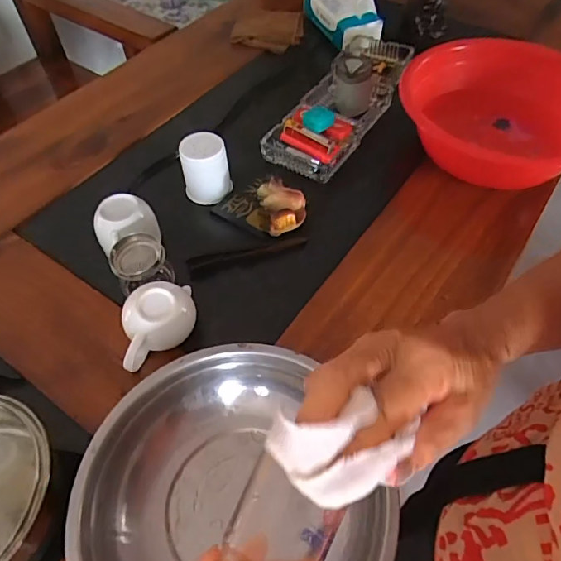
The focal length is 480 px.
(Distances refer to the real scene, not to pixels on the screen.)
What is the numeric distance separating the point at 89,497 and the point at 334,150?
1.750ft

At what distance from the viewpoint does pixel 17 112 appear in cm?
149.6

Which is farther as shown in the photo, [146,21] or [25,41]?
[25,41]

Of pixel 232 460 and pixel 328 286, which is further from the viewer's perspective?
pixel 328 286

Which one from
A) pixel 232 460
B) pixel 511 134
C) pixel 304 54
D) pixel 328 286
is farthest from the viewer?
pixel 304 54

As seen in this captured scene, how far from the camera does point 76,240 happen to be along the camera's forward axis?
25.72 inches

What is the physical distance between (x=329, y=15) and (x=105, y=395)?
31.36 inches

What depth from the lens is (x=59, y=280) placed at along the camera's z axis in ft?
2.00

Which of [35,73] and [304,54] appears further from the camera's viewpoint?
[35,73]

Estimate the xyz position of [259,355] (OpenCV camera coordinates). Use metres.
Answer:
(-0.021, 0.074, 0.479)

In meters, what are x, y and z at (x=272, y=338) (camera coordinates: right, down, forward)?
(-0.009, 0.072, 0.601)

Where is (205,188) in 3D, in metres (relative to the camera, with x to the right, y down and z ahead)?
(-0.106, -0.131, 0.681)

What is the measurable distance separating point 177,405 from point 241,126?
1.804 feet

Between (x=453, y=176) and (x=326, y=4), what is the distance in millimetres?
476

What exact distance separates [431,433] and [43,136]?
811mm

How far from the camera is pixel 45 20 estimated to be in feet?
4.33

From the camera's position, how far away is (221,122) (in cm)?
84.2

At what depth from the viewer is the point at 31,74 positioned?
1445 mm

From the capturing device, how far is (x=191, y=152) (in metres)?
0.64

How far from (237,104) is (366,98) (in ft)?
0.73

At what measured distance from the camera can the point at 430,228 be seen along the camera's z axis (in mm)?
646

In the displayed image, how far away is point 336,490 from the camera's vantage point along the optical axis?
21.7 cm

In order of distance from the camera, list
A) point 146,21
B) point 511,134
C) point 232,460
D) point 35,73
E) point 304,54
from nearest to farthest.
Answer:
point 232,460, point 511,134, point 304,54, point 146,21, point 35,73
